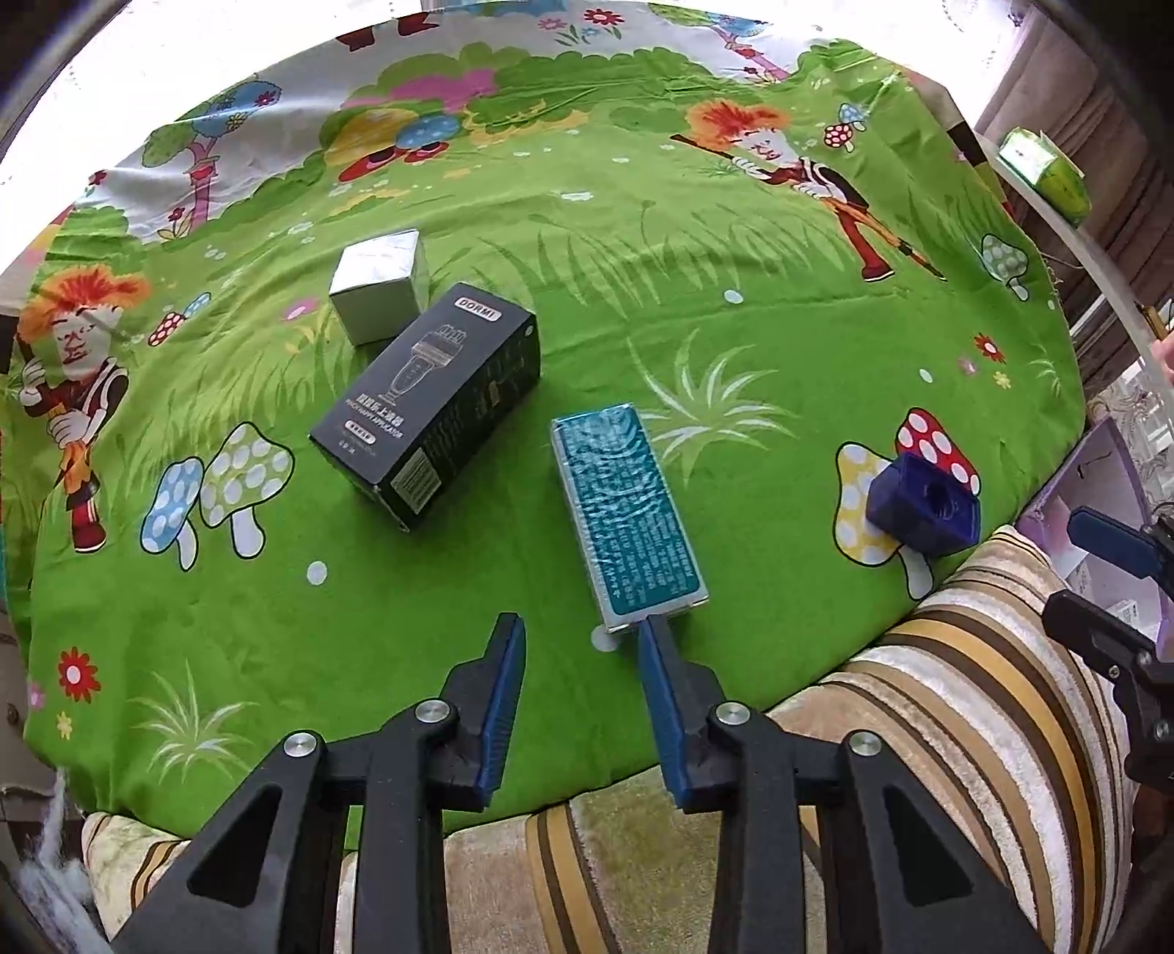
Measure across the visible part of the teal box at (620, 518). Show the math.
Actual size ~ 3.1 cm
Opposite edges: (576, 531), (673, 503)
Apparent size = sqrt((673 - 576)**2 + (531 - 503)**2) = 101 px
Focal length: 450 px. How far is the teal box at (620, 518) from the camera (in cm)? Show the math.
Depth = focal length * actual size / apparent size = 450 * 3.1 / 101 = 13.8 cm
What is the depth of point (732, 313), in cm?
20.3
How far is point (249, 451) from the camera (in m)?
0.171
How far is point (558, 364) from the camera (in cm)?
18.8
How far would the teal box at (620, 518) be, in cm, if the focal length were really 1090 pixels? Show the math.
Depth = focal length * actual size / apparent size = 1090 * 3.1 / 101 = 33.5 cm
